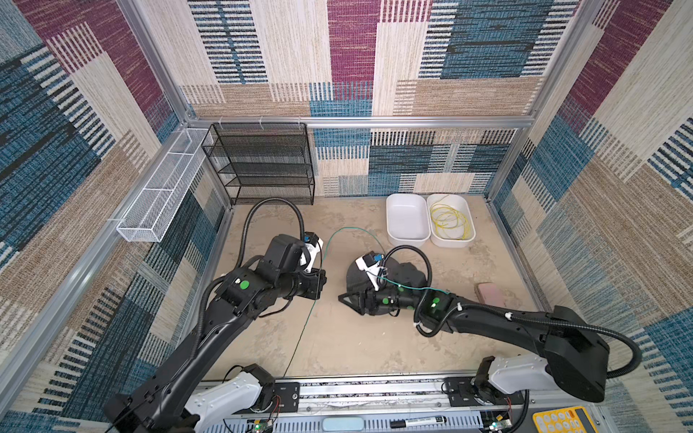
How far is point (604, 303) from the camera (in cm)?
72.6
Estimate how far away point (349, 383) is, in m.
0.774
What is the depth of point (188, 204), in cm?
96.9
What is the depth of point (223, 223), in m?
1.206
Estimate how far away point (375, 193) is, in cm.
127.5
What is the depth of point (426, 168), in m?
1.180
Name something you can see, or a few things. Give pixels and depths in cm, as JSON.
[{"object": "white wire mesh basket", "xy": [142, 222], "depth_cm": 70.3}, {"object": "yellow cable", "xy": [450, 223], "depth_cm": 113.8}, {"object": "black wire mesh shelf", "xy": [255, 163], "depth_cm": 112.7}]
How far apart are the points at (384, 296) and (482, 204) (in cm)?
80.4
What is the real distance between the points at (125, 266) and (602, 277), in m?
1.236
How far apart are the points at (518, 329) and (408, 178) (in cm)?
84.2
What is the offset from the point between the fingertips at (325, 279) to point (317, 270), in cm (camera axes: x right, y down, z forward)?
-1.1, -4.1, -9.3
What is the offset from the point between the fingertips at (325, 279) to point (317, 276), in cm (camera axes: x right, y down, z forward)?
-0.8, -2.7, -10.5
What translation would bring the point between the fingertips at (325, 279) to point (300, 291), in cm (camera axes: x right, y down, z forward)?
-4.3, 0.1, -11.9
